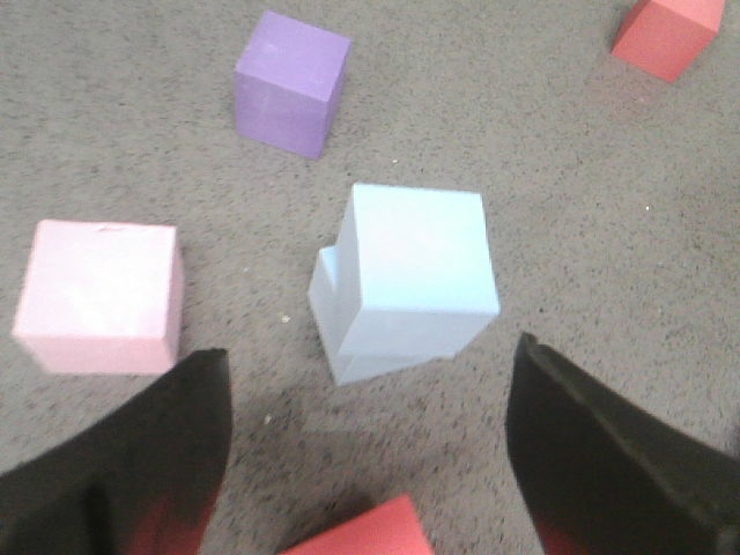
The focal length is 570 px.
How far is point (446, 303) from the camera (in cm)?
22.7
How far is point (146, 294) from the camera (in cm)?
26.5
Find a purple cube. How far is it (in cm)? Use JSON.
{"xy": [289, 75], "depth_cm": 34.9}
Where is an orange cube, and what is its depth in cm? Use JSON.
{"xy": [664, 34], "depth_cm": 49.1}
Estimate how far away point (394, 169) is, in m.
0.41
